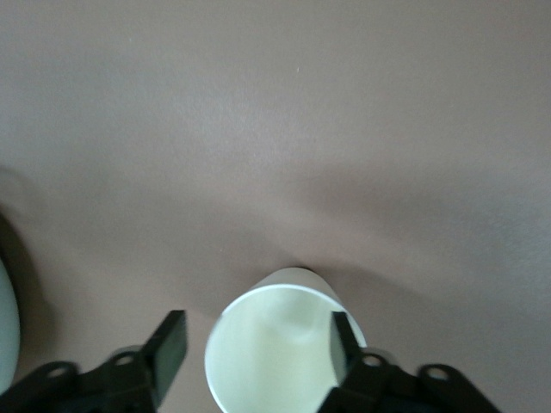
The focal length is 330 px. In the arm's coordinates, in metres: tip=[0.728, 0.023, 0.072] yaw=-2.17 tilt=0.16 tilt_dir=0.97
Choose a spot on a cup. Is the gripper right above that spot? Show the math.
Cup: pixel (263, 380)
Where the gripper would land: (281, 287)
Gap right in the picture ≈ -0.005 m
Gap up in the picture ≈ -0.042 m
Picture right, in the arm's axes = (cos(yaw), sin(yaw)) = (cos(-2.17), sin(-2.17)) = (-0.564, -0.826)
Picture up, in the arm's axes = (-sin(yaw), cos(yaw)) = (0.826, -0.564)
Move = gap right × picture right + gap up × picture up = -0.005 × (-0.564, -0.826) + (-0.042) × (0.826, -0.564) = (-0.032, 0.028) m
New position = tip + move = (0.728, 0.023) + (-0.032, 0.028) = (0.696, 0.051) m
Length of the move = √((-0.032)² + 0.028²) = 0.043 m
Lined up (within 0.02 m)? 0.043 ≥ 0.02, so no
